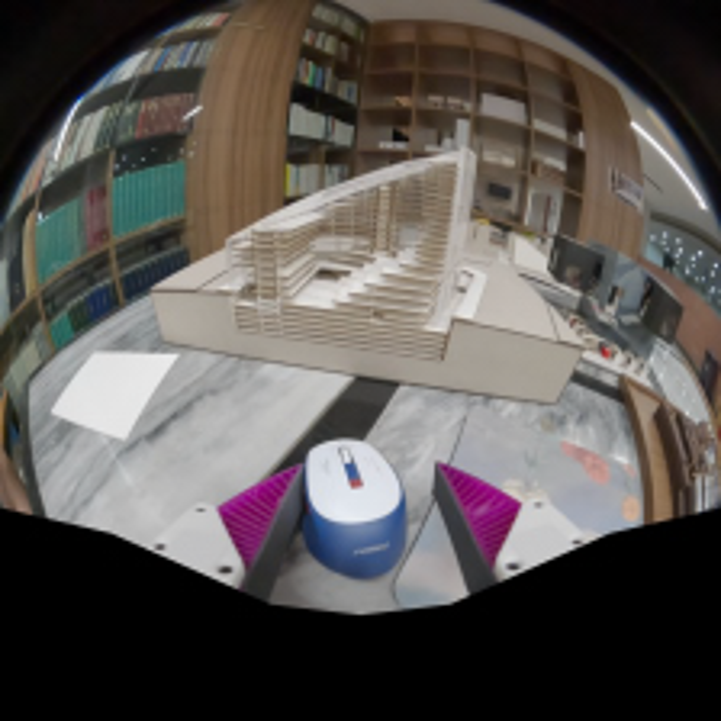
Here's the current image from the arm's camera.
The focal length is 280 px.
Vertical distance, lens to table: 19.8 cm.
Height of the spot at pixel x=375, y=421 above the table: 0.0 cm.
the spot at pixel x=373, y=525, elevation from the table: 5.4 cm.
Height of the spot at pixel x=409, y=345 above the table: 5.0 cm.
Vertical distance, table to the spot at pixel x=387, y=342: 4.9 cm.
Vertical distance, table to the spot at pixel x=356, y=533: 5.2 cm.
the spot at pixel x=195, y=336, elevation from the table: 2.0 cm.
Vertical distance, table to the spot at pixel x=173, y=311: 5.5 cm.
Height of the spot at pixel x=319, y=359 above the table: 1.5 cm.
